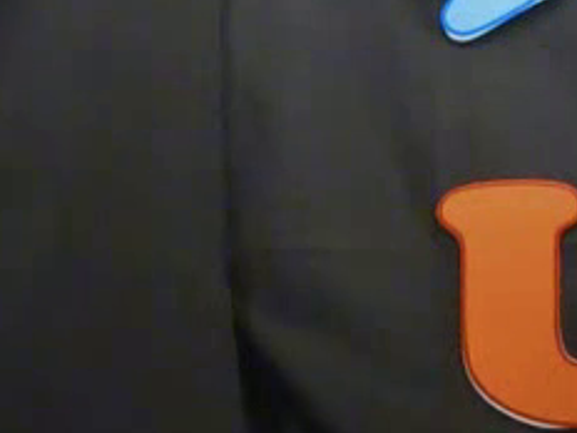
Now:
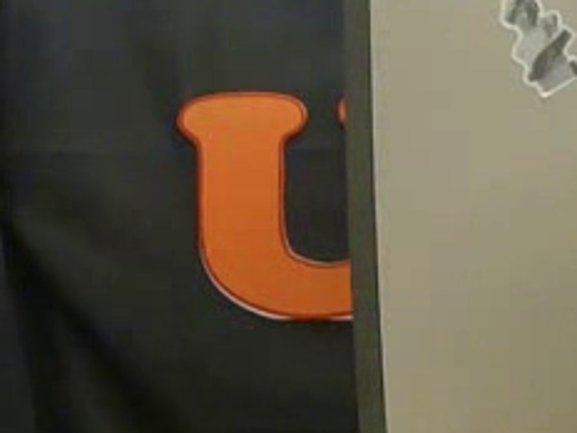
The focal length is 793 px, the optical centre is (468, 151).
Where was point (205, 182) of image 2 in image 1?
[468, 280]
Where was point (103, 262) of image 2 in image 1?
[351, 366]
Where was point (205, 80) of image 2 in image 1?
[464, 167]
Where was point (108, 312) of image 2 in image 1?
[354, 420]
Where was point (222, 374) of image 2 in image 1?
out of view
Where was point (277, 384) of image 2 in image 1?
out of view
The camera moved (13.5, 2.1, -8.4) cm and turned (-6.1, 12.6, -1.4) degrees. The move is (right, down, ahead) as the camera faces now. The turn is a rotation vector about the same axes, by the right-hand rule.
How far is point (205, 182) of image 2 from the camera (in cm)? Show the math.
Same point in image 1: (468, 280)
Lens distortion: too large to triangulate
Estimated depth ~ 94.4 cm
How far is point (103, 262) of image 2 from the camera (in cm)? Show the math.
Same point in image 1: (351, 366)
Lens distortion: too large to triangulate
Estimated depth ~ 92.6 cm
